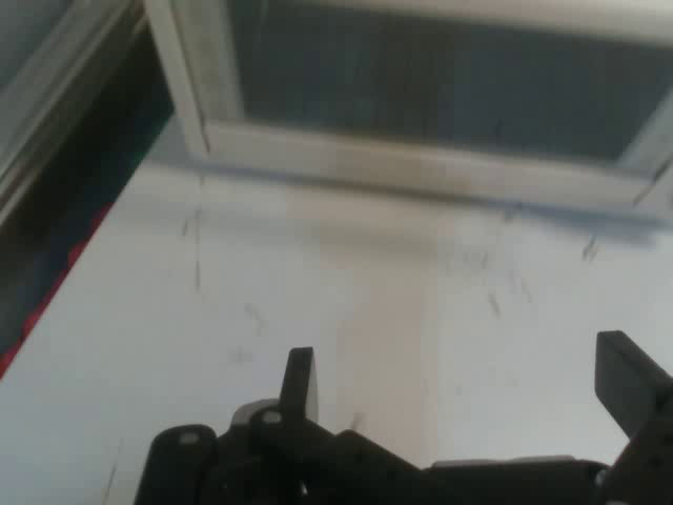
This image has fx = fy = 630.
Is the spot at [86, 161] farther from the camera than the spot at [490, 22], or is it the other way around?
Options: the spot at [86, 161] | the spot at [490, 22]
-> the spot at [86, 161]
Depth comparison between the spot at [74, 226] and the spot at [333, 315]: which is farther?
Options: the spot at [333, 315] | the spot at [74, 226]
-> the spot at [74, 226]
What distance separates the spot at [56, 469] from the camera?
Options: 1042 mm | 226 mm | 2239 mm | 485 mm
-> 485 mm
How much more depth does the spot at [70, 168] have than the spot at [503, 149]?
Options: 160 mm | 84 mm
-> 160 mm
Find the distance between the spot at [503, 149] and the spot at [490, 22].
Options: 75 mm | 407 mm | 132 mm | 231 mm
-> 132 mm
